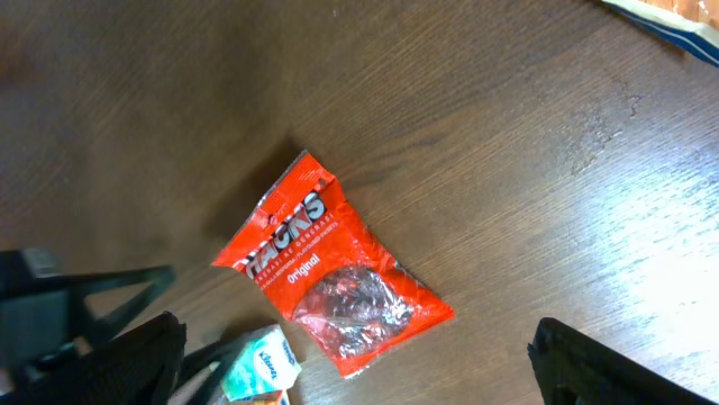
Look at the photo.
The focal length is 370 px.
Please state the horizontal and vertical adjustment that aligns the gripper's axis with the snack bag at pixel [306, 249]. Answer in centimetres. To line the gripper up with the snack bag at pixel [306, 249] in its own frame, it should move 3.7 centimetres left and 7.1 centimetres down.
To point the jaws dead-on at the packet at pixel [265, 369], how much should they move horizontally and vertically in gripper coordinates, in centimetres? In the gripper's own frame, pointing the fingers straight at the packet at pixel [265, 369] calls for a shift of 8.1 centimetres left and 19.8 centimetres down.
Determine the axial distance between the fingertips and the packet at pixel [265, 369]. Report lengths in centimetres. Estimated 15.9 centimetres.
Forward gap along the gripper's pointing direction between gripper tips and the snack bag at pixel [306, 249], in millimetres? The snack bag at pixel [306, 249] is 155 millimetres ahead.
